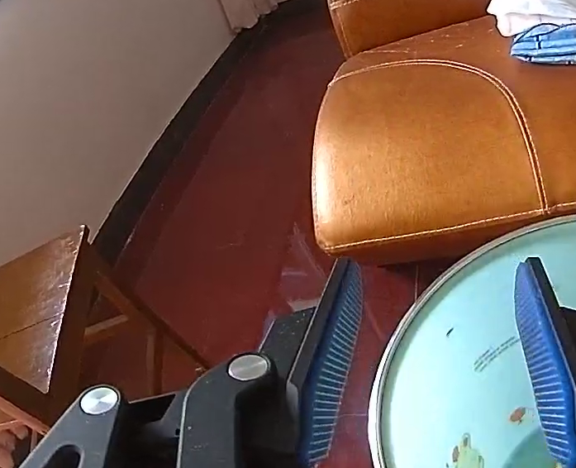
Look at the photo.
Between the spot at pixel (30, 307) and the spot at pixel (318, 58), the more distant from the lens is the spot at pixel (318, 58).
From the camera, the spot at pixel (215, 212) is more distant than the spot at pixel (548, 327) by 152cm.
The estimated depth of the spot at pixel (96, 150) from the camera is 159cm.
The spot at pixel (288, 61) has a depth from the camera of 220cm.
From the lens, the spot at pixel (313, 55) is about 216cm away.
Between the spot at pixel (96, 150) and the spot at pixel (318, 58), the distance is 104cm.
